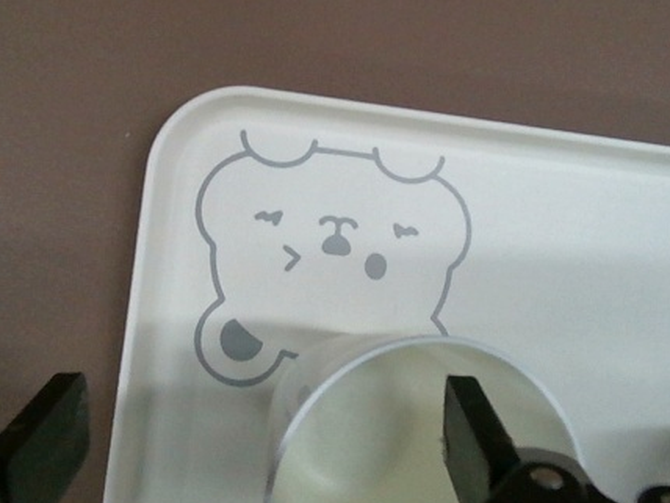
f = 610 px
the cream bear-printed tray located at (631, 270) distance (gripper tips) ... 163 mm
